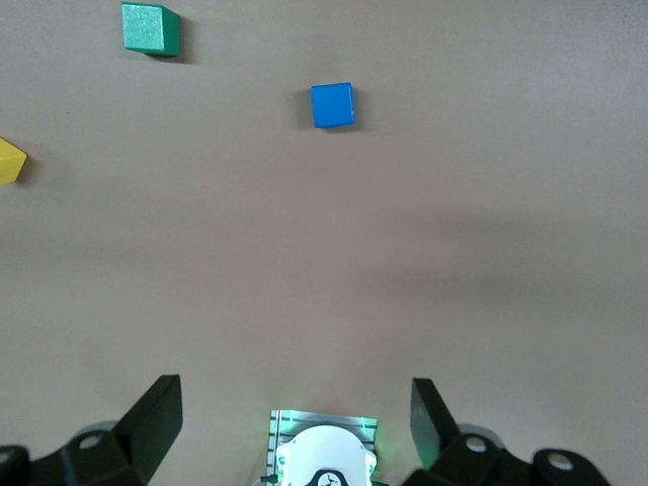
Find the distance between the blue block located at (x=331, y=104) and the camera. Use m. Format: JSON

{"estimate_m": 0.484}

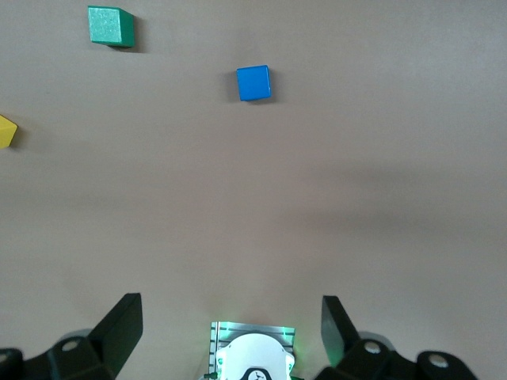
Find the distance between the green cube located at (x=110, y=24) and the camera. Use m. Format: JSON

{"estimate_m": 0.458}

